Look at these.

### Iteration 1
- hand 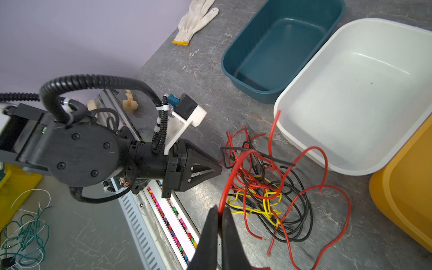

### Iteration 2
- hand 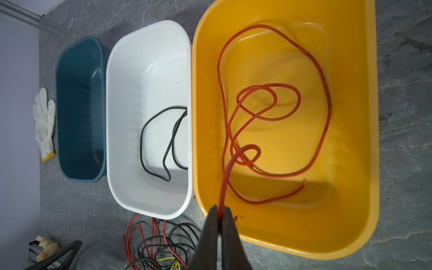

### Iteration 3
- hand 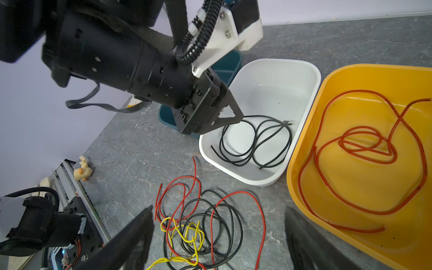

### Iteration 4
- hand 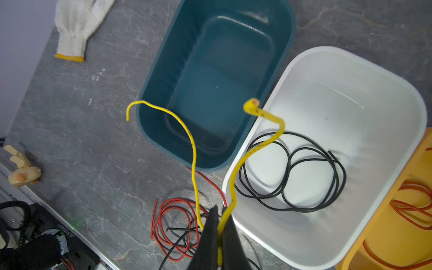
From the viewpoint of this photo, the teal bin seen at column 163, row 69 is 24.1 centimetres away.
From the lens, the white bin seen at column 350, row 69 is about 19.3 centimetres away.
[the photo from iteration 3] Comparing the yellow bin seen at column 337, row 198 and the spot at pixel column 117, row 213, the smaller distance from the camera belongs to the yellow bin seen at column 337, row 198.
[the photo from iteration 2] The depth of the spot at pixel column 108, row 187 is 35.0 centimetres.
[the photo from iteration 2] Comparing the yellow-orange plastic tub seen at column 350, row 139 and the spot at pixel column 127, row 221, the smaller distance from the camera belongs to the yellow-orange plastic tub seen at column 350, row 139.
